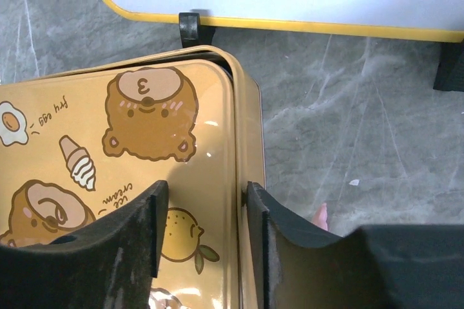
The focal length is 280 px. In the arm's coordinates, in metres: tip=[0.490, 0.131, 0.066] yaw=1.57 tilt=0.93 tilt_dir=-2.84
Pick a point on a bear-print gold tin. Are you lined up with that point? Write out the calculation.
Bear-print gold tin: pixel (98, 130)
Spot straight below the gripper: (208, 188)
Gap right in the image ≈ -0.063 m
Gap up in the image ≈ 0.032 m
Image right, in the arm's axes = (cos(yaw), sin(yaw)) = (cos(1.57), sin(1.57)) = (0.001, 1.000)
Image up, in the arm's axes = (-sin(yaw), cos(yaw)) = (-1.000, 0.001)
Move = gap right × image right + gap up × image up = -0.063 × (0.001, 1.000) + 0.032 × (-1.000, 0.001) = (-0.032, -0.063) m
Target = tip + move = (0.490, 0.131) + (-0.032, -0.063) = (0.458, 0.068) m
Length of the move = √((-0.032)² + (-0.063)²) = 0.071 m
Lined up (within 0.02 m)? 0.071 ≥ 0.02, so no
